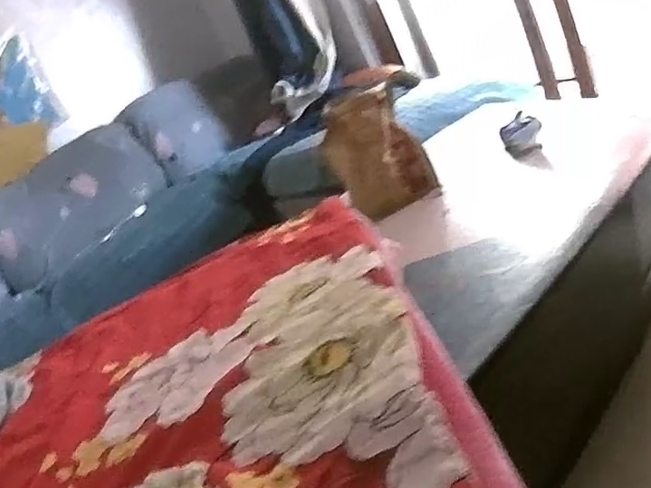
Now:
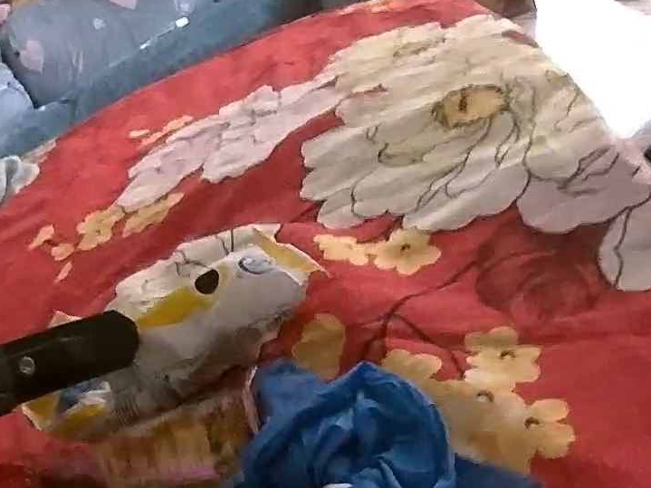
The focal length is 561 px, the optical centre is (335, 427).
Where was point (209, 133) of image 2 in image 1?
[162, 375]
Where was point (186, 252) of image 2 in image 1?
[152, 481]
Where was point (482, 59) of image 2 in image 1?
[346, 306]
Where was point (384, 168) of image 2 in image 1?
[272, 416]
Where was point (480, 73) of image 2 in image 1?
[340, 324]
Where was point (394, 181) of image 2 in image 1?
[278, 426]
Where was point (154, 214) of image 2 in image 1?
[127, 449]
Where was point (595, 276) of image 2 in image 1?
[381, 487]
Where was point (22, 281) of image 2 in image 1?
out of view
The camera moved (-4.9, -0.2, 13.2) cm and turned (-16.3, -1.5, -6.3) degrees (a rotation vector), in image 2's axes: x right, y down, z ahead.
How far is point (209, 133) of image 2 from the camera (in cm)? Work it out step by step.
Same point in image 1: (162, 375)
Lens distortion: too large to triangulate
Depth by eye ≈ 33.9 cm
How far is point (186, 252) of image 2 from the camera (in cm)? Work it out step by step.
Same point in image 1: (152, 481)
Lens distortion: too large to triangulate
Depth by eye ≈ 24.8 cm
